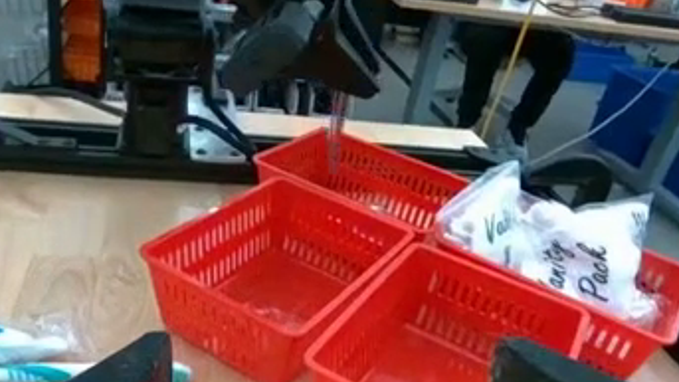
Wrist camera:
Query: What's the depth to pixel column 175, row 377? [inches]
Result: roughly 13.2 inches
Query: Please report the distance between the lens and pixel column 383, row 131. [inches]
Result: roughly 30.4 inches
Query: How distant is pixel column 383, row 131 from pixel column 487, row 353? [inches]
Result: roughly 15.6 inches
